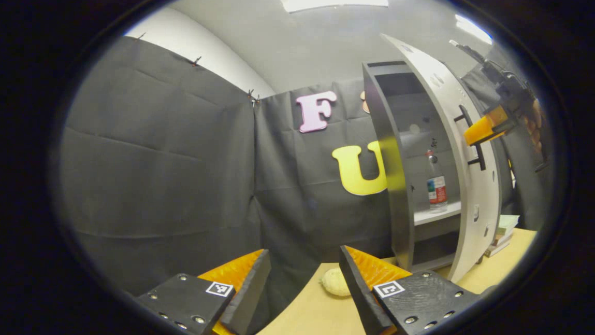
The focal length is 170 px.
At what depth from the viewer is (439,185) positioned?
298mm

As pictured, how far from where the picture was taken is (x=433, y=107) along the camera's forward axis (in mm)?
326

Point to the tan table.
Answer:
[316,320]

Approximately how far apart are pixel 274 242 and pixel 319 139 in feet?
1.59

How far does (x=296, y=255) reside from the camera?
0.54m

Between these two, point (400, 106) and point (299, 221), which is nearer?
point (400, 106)

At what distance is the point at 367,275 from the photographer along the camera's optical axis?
85 millimetres

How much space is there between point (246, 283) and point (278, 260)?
0.59 m

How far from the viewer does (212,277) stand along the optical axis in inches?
3.18

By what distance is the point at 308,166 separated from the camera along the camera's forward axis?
0.59 m

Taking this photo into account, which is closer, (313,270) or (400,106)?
(400,106)

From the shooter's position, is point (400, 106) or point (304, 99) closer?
point (400, 106)

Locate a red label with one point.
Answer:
[436,185]

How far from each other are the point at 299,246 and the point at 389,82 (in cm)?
70.1

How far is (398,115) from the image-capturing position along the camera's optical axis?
375 mm

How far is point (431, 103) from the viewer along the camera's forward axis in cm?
32.9

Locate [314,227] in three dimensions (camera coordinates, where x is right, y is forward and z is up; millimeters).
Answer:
(57, 545, -241)

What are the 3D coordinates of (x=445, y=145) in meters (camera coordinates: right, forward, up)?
(0.389, 0.303, 0.066)

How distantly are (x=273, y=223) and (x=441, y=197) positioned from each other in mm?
576
